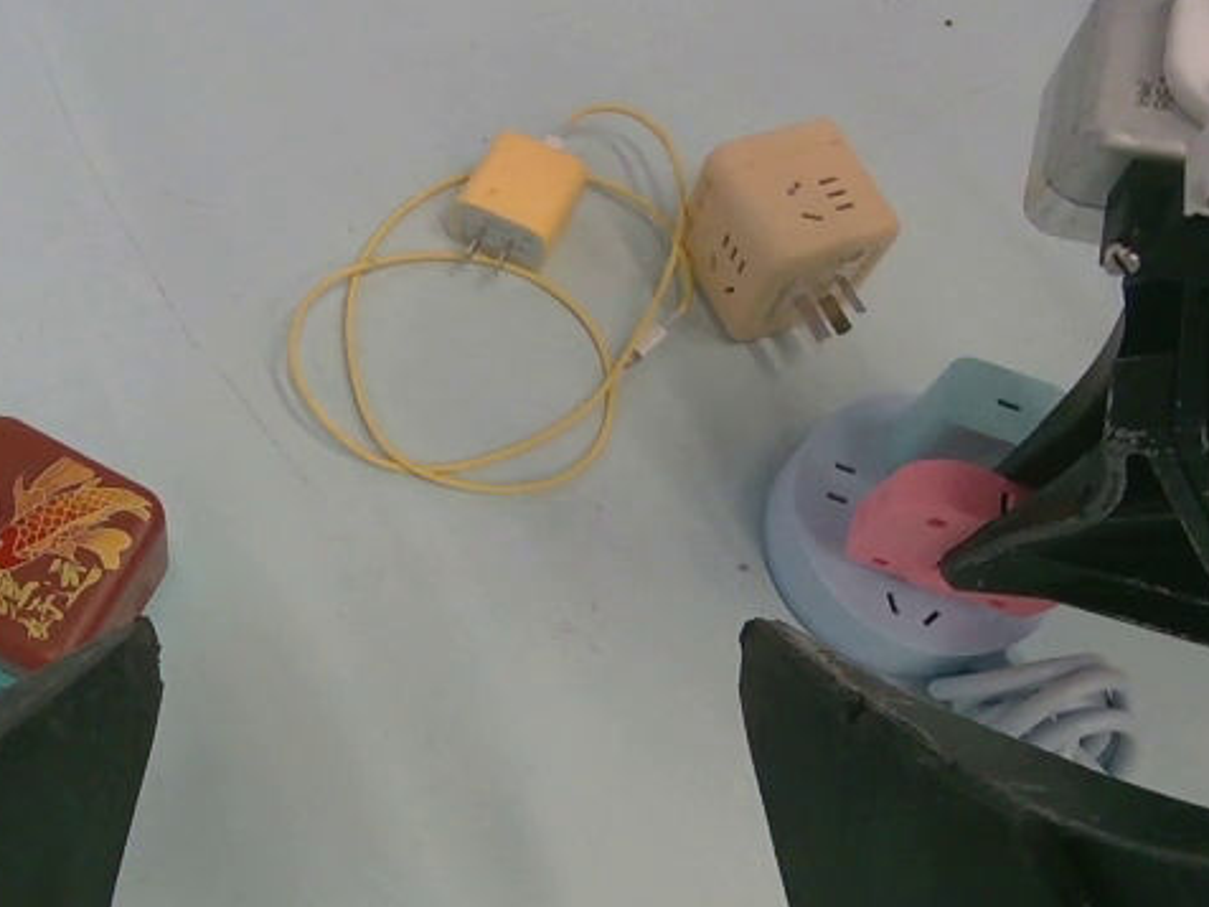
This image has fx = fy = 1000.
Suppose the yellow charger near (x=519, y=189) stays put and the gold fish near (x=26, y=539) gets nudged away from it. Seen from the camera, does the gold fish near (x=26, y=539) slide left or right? Left
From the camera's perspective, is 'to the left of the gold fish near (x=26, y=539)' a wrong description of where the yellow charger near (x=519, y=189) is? Yes
